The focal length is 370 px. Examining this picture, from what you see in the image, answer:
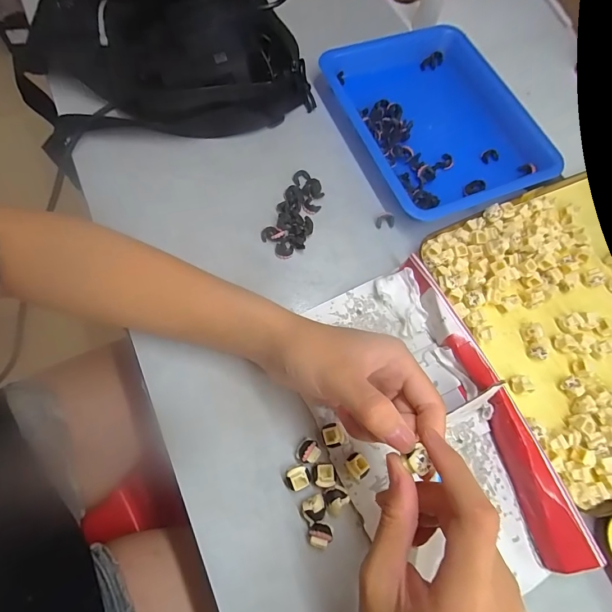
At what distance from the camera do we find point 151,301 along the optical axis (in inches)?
9.46

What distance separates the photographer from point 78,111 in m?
0.354

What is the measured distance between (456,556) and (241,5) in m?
0.418

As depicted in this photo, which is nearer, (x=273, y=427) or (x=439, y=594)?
(x=439, y=594)

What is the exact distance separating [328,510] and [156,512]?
287mm

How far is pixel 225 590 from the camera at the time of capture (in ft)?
0.773

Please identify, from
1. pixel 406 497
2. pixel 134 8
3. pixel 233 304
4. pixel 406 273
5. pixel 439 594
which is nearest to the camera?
pixel 439 594

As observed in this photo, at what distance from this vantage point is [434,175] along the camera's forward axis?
351 millimetres

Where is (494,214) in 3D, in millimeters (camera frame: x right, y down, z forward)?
(167, -81, 322)

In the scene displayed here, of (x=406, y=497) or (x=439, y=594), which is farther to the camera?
(x=406, y=497)

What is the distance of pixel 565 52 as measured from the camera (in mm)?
430

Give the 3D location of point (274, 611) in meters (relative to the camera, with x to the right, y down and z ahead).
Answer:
(-0.020, 0.196, 0.234)

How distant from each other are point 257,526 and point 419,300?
0.678 feet

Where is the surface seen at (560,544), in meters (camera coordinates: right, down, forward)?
(0.166, 0.156, 0.238)

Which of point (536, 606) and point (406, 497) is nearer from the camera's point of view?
point (406, 497)

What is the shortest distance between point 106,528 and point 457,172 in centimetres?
53.9

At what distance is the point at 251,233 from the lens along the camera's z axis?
1.063 feet

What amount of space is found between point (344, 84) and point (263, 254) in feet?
0.685

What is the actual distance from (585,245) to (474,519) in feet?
0.949

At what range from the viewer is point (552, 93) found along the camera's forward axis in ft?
1.357

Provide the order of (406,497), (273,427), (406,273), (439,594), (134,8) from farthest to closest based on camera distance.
(134,8)
(406,273)
(273,427)
(406,497)
(439,594)

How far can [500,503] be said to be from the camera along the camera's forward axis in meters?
0.260

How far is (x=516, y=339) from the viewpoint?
30.6 cm
